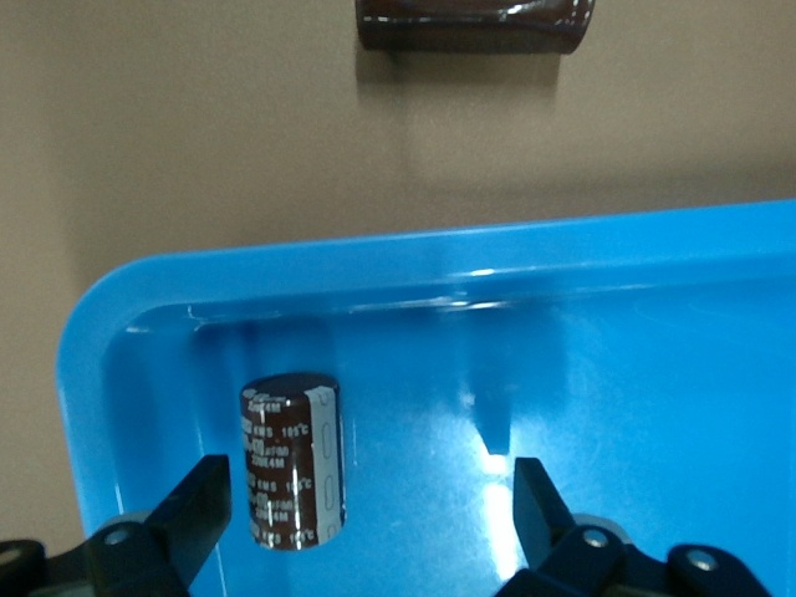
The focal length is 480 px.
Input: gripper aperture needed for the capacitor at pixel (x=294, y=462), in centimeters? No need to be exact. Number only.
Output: 3
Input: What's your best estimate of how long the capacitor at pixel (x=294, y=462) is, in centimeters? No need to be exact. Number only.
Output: 5
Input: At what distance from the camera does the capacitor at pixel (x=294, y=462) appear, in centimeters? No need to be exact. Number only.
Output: 13
